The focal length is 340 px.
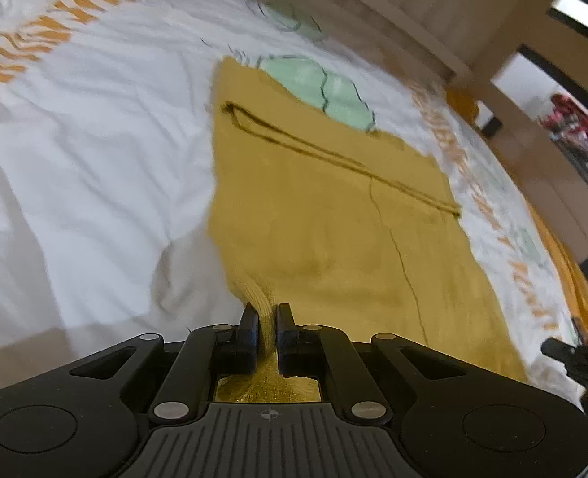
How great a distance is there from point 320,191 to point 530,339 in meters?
0.399

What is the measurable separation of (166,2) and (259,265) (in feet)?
1.984

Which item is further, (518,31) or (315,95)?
(518,31)

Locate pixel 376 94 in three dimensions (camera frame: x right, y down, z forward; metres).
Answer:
(0.189, -0.323, 0.688)

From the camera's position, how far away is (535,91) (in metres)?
1.421

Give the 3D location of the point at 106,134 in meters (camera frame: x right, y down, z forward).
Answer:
(-0.145, -0.082, 0.221)

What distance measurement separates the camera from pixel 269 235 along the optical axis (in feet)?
0.809

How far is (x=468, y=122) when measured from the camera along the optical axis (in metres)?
1.223

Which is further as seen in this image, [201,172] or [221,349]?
[201,172]

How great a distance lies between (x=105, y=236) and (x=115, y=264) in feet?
0.067

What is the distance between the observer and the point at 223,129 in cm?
30.5

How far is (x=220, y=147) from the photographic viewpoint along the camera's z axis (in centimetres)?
28.8

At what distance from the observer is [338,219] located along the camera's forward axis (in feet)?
1.016

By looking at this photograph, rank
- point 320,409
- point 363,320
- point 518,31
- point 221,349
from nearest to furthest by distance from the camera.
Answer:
point 320,409
point 221,349
point 363,320
point 518,31

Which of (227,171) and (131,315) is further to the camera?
(227,171)

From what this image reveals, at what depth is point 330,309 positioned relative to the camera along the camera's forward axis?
23.0 cm

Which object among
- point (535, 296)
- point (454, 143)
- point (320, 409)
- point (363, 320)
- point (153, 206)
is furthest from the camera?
point (454, 143)

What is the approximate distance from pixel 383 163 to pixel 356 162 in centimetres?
6.6

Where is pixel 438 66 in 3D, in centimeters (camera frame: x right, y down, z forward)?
(68.2, -78.7, 128.5)

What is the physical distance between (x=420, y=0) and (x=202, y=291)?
1.460m

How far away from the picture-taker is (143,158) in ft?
0.749

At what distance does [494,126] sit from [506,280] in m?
1.025

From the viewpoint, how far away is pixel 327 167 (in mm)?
363
